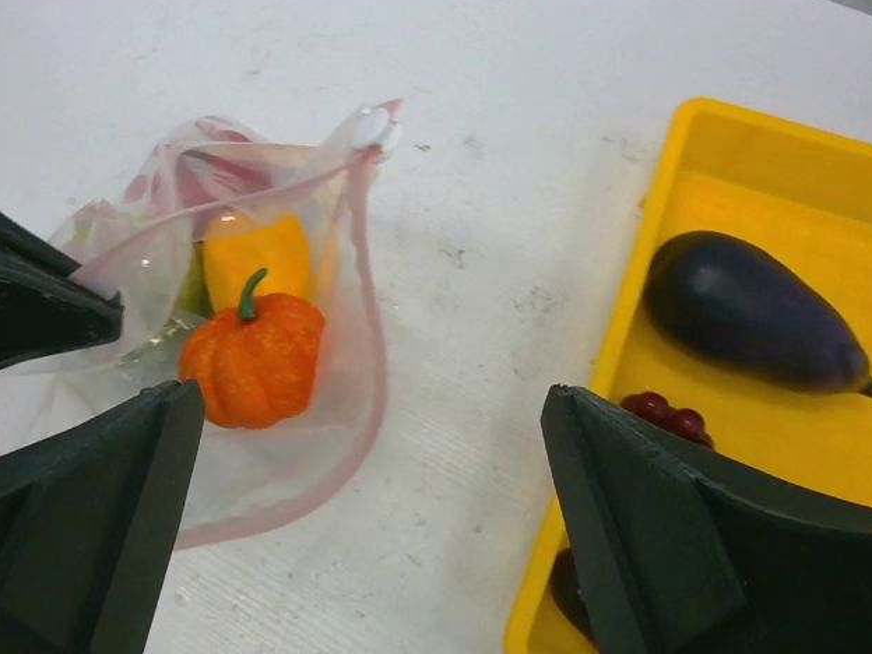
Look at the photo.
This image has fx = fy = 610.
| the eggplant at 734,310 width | 7 centimeters. |
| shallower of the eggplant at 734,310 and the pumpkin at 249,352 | The pumpkin. |
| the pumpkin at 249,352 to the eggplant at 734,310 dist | 27 centimeters. |
